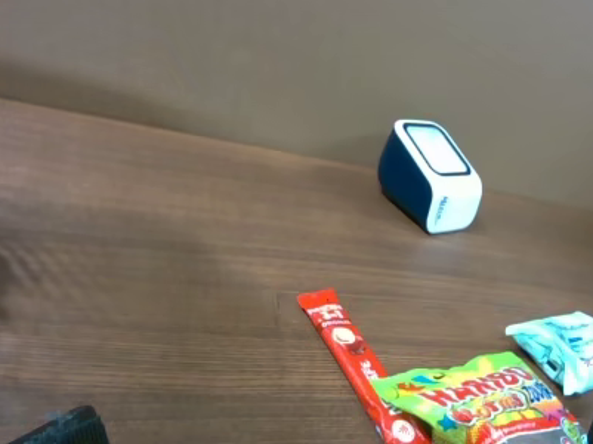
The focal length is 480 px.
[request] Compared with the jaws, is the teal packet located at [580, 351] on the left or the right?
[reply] Right, no doubt.
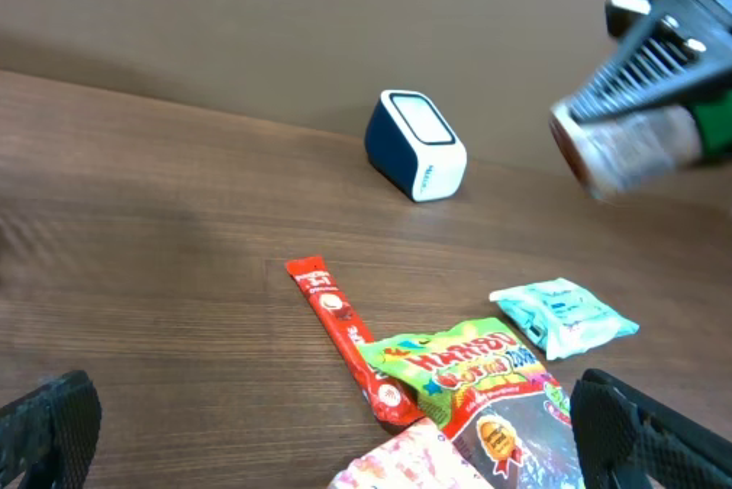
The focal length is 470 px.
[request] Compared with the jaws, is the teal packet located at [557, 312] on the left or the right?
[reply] Right, no doubt.
